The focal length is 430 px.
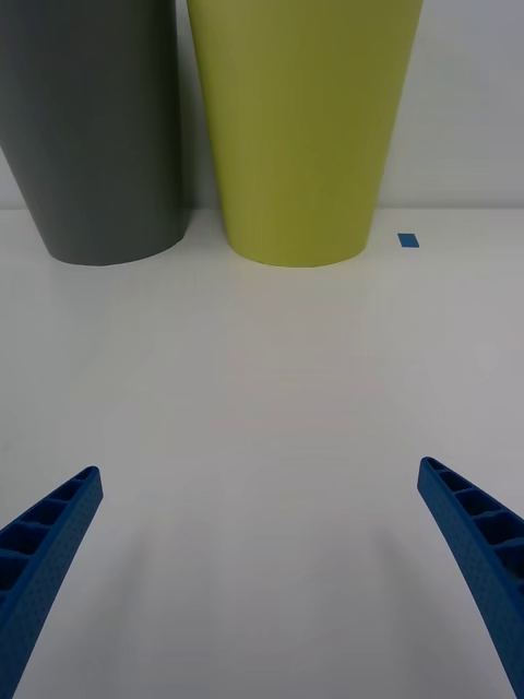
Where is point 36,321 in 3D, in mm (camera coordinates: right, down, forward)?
(-188, -24, 357)

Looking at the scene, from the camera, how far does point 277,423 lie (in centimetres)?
26.0

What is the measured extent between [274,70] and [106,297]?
9.02 inches

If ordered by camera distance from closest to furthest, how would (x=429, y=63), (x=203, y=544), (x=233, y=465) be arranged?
(x=203, y=544) < (x=233, y=465) < (x=429, y=63)

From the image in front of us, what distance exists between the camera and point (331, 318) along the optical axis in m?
0.350

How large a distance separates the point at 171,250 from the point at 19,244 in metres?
0.185

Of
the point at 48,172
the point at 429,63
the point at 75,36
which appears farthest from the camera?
the point at 429,63

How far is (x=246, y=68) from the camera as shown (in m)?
0.315

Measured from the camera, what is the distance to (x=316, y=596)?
0.591ft

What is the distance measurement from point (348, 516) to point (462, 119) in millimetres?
477

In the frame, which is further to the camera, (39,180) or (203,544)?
(39,180)

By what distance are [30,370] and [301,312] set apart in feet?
0.694

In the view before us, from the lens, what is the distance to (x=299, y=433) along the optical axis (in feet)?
0.830

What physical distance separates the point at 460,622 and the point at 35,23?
1.420 feet

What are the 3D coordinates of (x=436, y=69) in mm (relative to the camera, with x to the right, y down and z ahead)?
(188, -301, 453)

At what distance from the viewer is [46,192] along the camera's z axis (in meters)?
0.390

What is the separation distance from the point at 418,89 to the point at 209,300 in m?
0.339

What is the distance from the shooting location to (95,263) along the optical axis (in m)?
0.437

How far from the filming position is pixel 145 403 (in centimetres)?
27.6

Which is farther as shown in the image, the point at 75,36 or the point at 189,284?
the point at 189,284

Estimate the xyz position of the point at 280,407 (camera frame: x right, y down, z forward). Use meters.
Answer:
(0.012, 0.036, 0.270)

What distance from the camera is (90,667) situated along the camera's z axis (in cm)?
16.2
